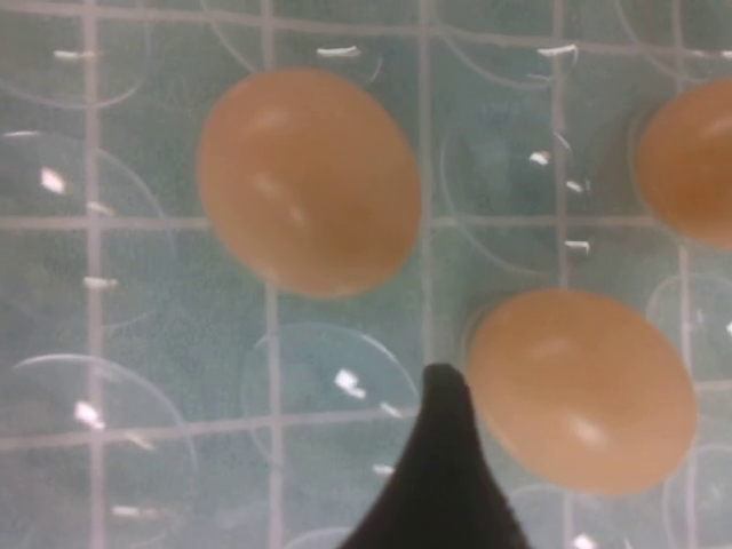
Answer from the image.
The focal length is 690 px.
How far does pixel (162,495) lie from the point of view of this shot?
Looks like 161 mm.
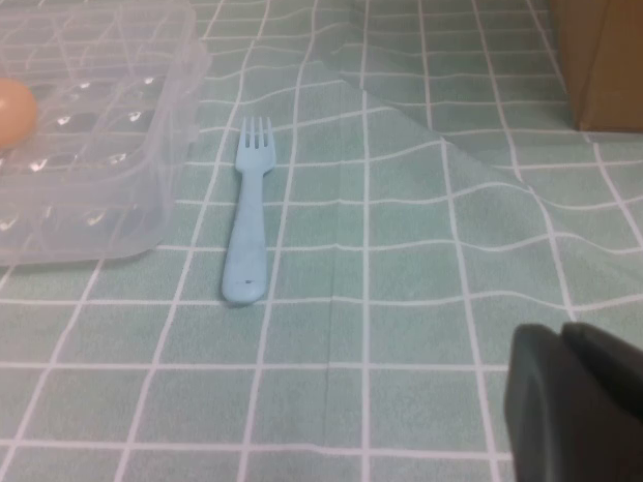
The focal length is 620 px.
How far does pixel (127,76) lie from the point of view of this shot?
Looks like 472 mm.
